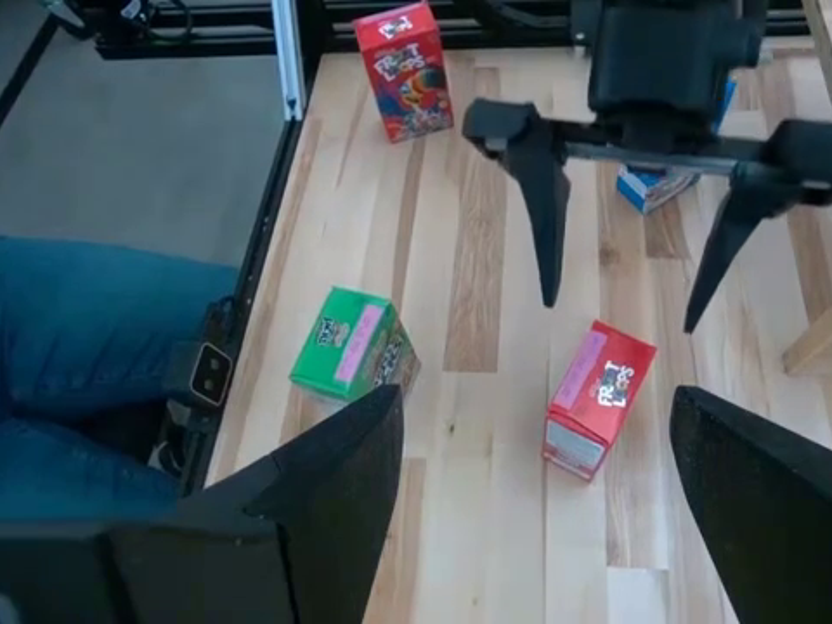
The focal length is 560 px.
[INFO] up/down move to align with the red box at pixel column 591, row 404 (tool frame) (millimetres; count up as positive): -111
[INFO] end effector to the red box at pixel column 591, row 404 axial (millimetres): 199
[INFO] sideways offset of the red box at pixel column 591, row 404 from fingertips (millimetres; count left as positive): -51
